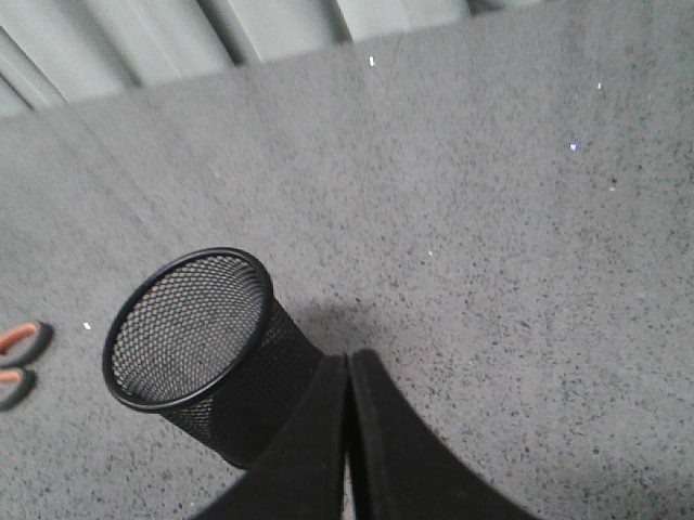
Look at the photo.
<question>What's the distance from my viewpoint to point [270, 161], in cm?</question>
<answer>That's 48.5 cm.</answer>
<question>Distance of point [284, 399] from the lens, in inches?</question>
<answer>I'd say 10.3 in.</answer>
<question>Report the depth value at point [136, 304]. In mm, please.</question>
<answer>Estimated at 276 mm.</answer>
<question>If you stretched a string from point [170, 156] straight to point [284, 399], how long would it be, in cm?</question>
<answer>Estimated: 37.0 cm.</answer>
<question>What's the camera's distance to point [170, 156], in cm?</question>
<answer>The camera is 55.1 cm from point [170, 156].</answer>
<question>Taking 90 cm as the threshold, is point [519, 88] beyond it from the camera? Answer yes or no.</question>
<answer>No.</answer>
